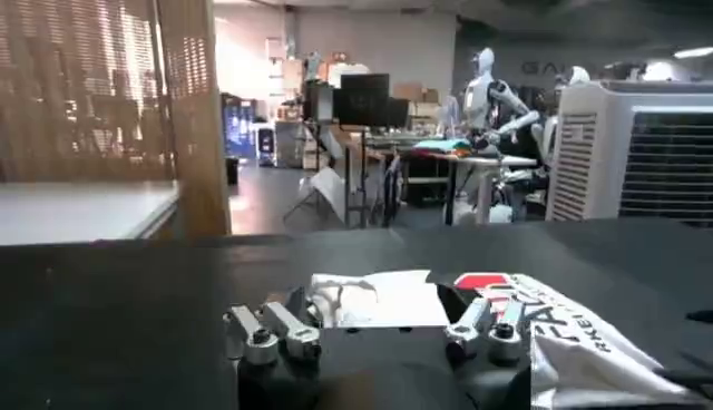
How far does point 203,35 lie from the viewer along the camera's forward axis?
97.6 centimetres

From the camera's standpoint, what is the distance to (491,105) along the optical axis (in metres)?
3.069

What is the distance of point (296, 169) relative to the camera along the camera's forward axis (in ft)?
20.909

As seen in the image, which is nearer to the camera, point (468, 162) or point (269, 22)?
point (468, 162)

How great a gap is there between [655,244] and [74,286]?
89.6cm

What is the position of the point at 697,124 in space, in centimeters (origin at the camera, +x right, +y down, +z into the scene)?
(118.1, -27.7, 125.6)

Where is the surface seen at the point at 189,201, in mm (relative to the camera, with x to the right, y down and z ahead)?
(-510, -13, 1142)

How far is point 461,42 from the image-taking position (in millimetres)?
6433

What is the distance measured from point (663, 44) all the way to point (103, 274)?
826.1 centimetres

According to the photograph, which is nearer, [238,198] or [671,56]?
[238,198]

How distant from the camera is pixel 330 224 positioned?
3497 mm

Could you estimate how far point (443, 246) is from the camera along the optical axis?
621 millimetres

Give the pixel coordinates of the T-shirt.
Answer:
(379,302)

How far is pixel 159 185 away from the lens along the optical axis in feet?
3.642

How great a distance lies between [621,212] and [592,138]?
295 mm

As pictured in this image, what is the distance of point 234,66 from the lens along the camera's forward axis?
6372 millimetres

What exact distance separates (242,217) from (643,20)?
7094 mm

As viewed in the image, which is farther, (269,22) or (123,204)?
(269,22)
